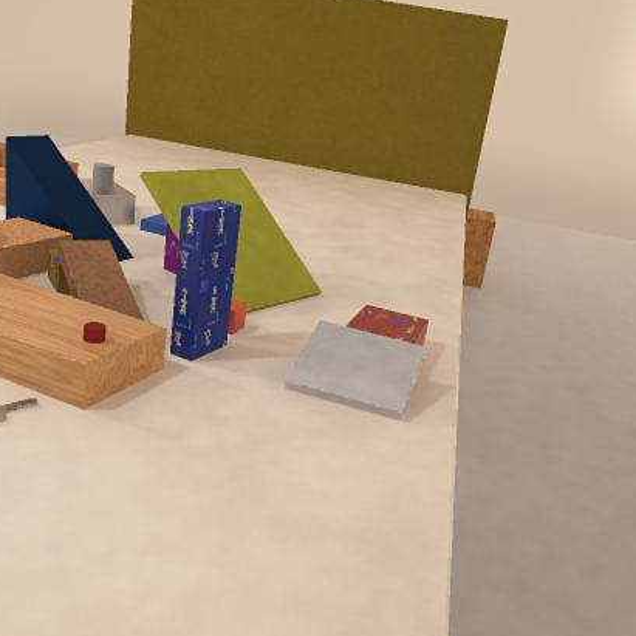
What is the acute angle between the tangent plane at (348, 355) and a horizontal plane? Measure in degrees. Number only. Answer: 23
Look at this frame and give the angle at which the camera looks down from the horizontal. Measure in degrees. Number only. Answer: 20
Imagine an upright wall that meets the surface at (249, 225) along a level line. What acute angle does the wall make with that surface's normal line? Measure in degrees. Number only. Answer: 37
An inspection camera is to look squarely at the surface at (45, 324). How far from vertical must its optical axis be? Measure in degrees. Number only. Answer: 0
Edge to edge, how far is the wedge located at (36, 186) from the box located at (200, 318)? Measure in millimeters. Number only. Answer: 197
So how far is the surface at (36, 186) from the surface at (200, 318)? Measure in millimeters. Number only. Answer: 310
